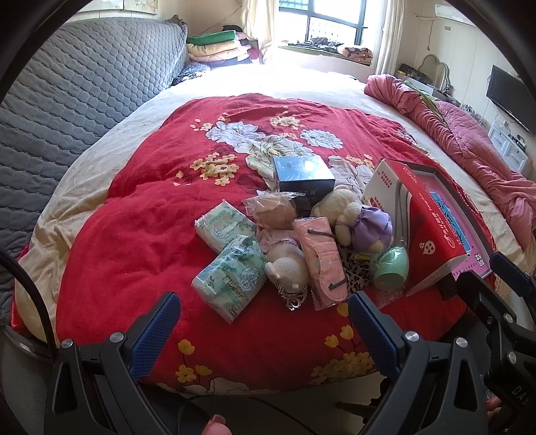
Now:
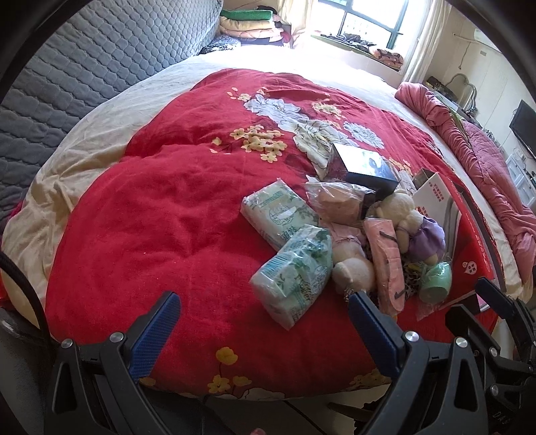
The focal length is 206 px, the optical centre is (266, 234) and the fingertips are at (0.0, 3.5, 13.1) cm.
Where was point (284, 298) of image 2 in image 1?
[215, 295]
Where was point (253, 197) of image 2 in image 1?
[201, 219]
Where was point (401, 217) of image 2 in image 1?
[337, 212]
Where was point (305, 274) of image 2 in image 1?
[233, 275]
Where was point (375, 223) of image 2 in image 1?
[302, 222]
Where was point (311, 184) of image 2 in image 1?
[249, 200]
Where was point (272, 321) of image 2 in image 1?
[219, 317]
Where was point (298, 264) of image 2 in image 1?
[224, 267]
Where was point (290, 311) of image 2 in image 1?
[225, 306]
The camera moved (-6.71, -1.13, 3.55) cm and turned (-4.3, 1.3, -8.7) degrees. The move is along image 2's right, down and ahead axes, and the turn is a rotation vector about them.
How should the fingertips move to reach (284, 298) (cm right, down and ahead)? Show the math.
Match in image 1: (215, 295)
Lens distortion: small
With the camera's turn undone = (215, 295) rotated by (4.3, -1.3, 8.7) degrees = (204, 270)
Parallax in x = 204 − 284 = -80 px
Pixels from centre = 204 − 266 = -62 px
Depth = (focal length × move right − pixels from centre × move ahead) ÷ parallax = (206 × (-6.71) − (-62) × 3.55) ÷ (-80) = (-1382.26 − (-220.1)) ÷ (-80) = -1162.16 ÷ (-80) = 14.5 cm
Right of the camera ≈ 1.3 cm
Down from the camera ≈ 4.7 cm
From the fingertips = (right, down, depth) − fingertips = (1.3, 4.7, 14.5) − (0.0, 3.5, 13.1) = (1.3, 1.2, 1.4) cm
Between the fingers? maybe
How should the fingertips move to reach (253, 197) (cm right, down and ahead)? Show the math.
Match in image 1: (201, 219)
Lens distortion: small
With the camera's turn undone = (201, 219) rotated by (4.3, -1.3, 8.7) degrees = (199, 193)
Parallax in x = 199 − 253 = -54 px
Pixels from centre = 199 − 266 = -67 px
Depth = (focal length × move right − pixels from centre × move ahead) ÷ parallax = (206 × (-6.71) − (-67) × 3.55) ÷ (-54) = (-1382.26 − (-237.85)) ÷ (-54) = -1144.41 ÷ (-54) = 21.2 cm
Right of the camera = (x − centre x) × depth ÷ focal length = (253 − 266) × 21.2 ÷ 206 = -1.3 cm
Down from the camera = (y − centre y) × depth ÷ focal length = (197 − 234) × 21.2 ÷ 206 = -3.8 cm
From the fingertips = (right, down, depth) − fingertips = (-1.3, -3.8, 21.2) − (0.0, 3.5, 13.1) = (-1.3, -7.3, 8.1) cm
Between the fingers? no
